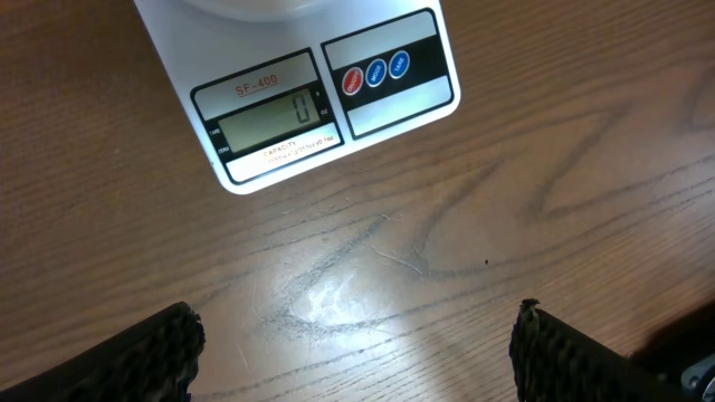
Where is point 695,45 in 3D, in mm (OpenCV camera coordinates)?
(249, -116, 267)

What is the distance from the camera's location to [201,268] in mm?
219

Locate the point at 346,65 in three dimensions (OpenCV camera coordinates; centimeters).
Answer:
(-0.8, -7.5, 19.9)

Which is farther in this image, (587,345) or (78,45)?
(78,45)

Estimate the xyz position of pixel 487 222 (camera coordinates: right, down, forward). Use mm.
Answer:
(89, 15, 254)

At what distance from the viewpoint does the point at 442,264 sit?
25.2 cm

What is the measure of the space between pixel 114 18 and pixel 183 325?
18.2 cm

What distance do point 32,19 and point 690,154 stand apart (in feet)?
1.446

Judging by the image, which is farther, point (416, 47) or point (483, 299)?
point (483, 299)

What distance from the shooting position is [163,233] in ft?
0.696

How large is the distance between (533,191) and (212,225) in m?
0.217

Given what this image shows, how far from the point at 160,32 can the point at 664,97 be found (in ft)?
1.110

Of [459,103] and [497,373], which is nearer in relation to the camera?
[459,103]

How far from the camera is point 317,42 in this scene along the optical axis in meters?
0.193

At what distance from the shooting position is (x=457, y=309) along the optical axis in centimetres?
26.0

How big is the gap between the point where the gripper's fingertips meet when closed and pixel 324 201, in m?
0.139

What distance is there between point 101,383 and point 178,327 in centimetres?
2.7

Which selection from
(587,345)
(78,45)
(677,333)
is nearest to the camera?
(587,345)

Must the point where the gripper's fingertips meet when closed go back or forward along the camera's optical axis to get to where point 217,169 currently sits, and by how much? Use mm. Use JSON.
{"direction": "forward", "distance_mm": 101}

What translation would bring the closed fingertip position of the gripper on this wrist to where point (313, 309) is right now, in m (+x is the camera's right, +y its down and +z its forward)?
(-0.030, 0.037, 0.142)

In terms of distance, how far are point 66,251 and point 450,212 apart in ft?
0.765

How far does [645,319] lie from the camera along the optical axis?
0.297 m

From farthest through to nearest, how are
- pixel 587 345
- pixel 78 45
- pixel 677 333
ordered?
1. pixel 677 333
2. pixel 78 45
3. pixel 587 345

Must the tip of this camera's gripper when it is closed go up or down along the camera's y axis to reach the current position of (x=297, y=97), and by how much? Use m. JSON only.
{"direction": "up", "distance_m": 0.090}

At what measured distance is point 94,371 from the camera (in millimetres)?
65

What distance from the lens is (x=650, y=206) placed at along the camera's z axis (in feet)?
0.920

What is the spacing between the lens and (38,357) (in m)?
0.208
